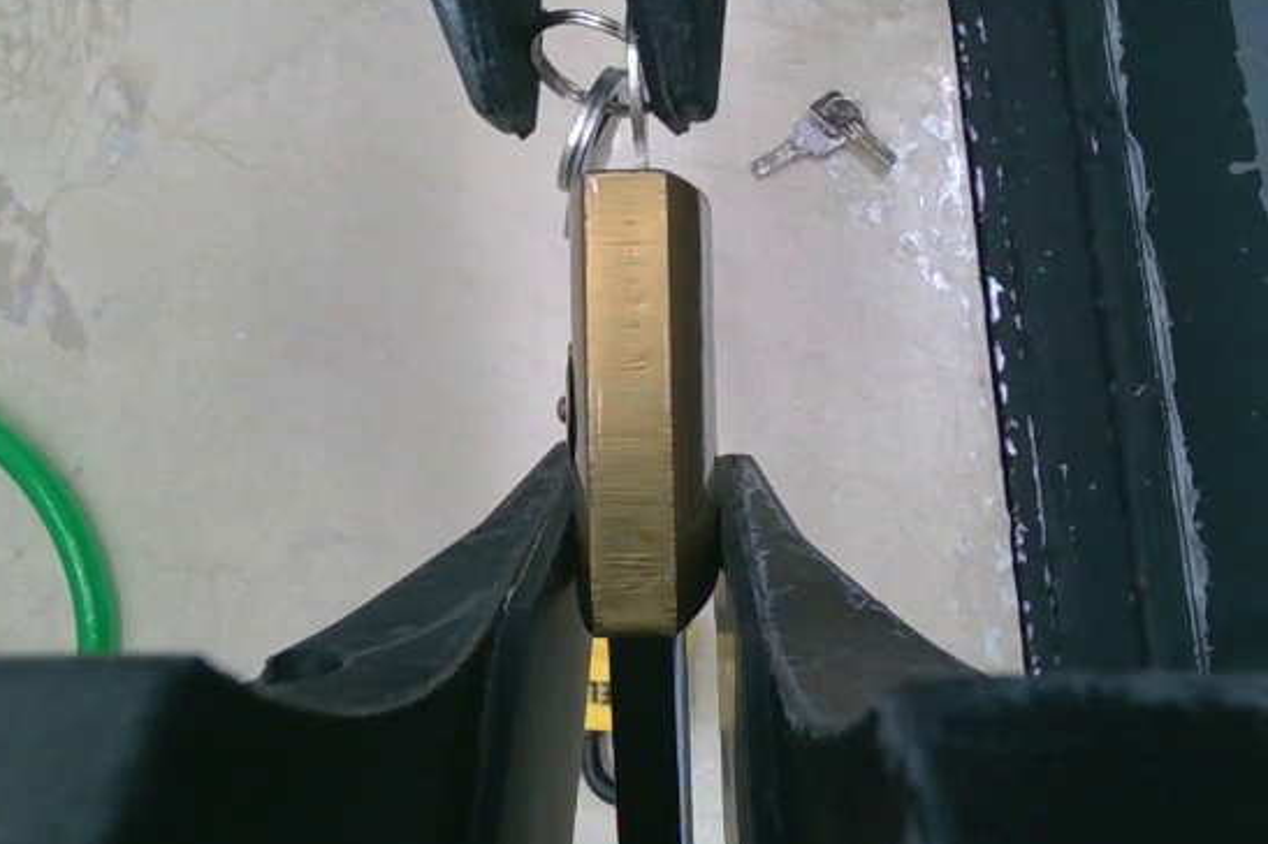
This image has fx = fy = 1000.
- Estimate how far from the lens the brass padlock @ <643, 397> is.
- 97mm
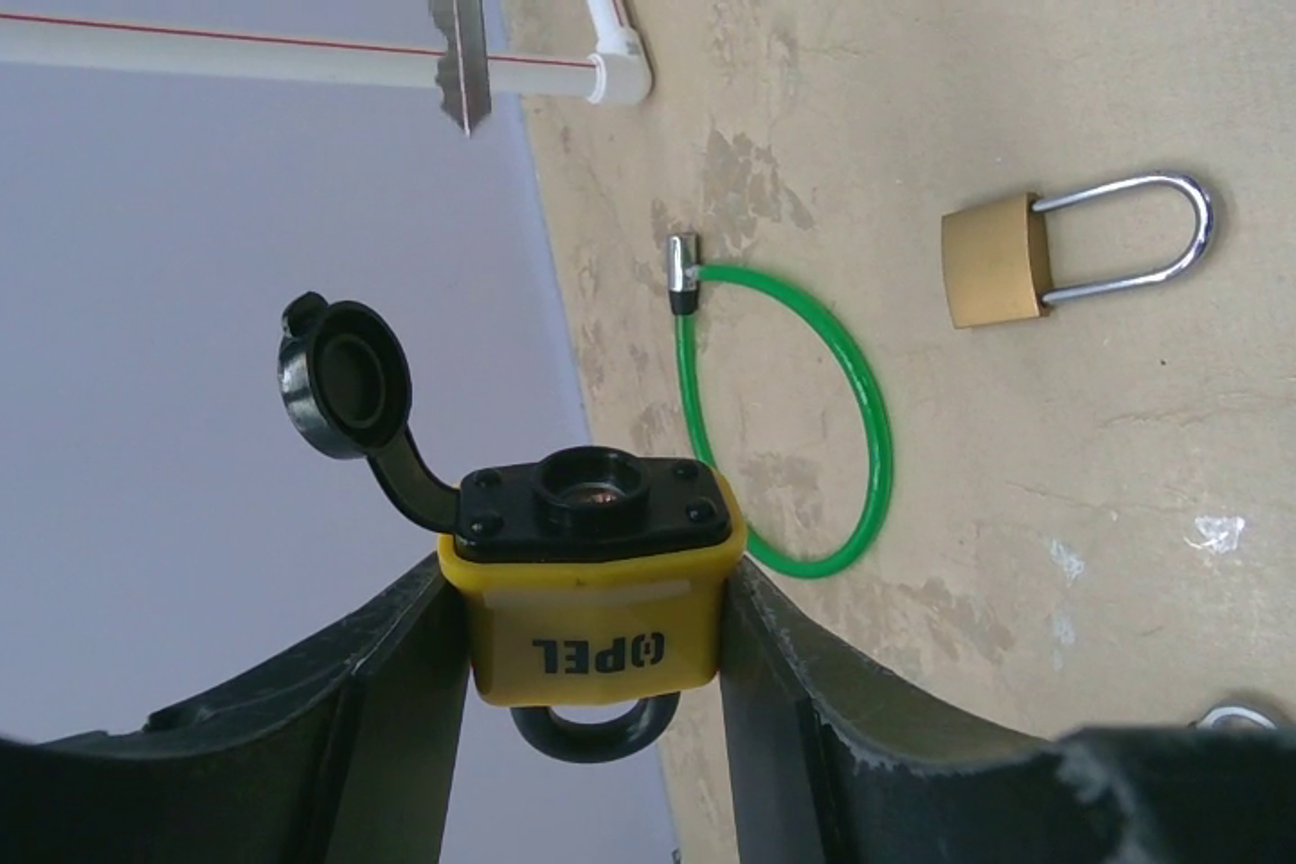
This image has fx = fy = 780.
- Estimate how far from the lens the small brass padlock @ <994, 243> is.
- 356mm
